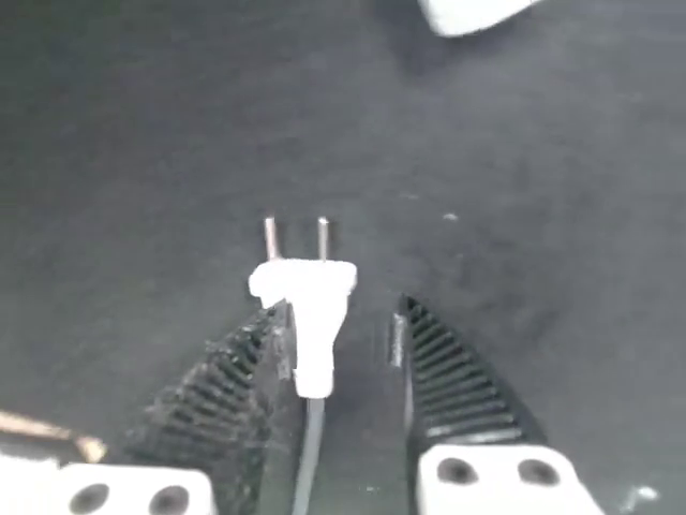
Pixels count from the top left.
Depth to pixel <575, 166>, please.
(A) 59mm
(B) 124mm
(B) 124mm
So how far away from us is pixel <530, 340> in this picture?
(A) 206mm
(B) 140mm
(B) 140mm
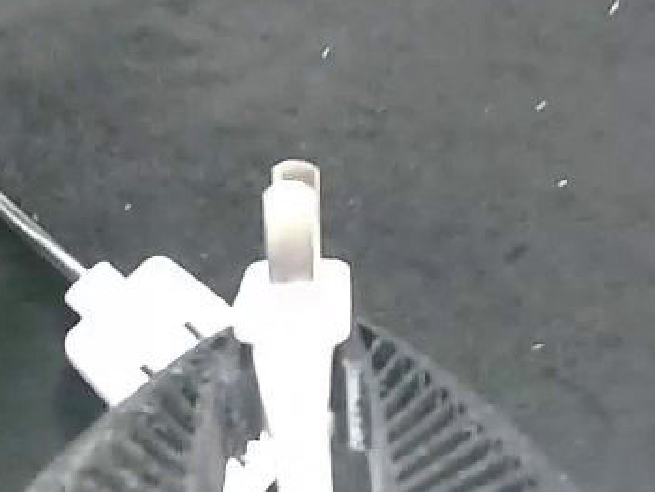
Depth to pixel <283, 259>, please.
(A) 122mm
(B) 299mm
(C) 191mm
(A) 122mm
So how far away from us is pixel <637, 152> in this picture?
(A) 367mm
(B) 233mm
(B) 233mm
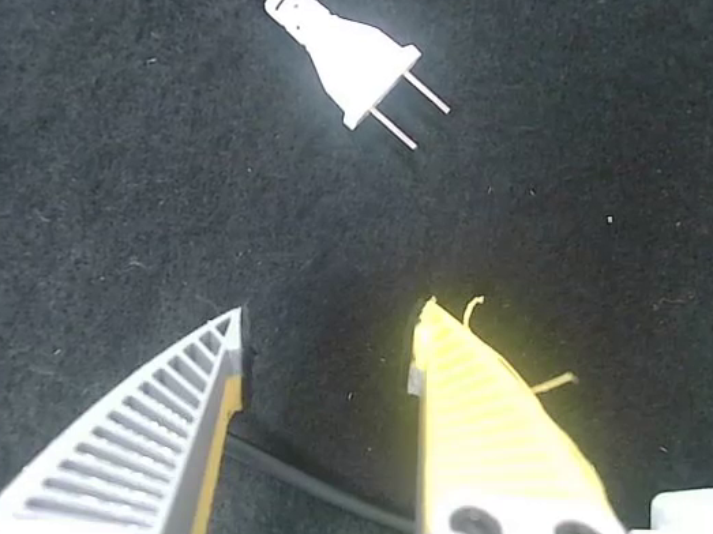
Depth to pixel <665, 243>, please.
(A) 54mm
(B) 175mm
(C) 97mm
(B) 175mm
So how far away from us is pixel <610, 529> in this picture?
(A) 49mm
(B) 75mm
(B) 75mm
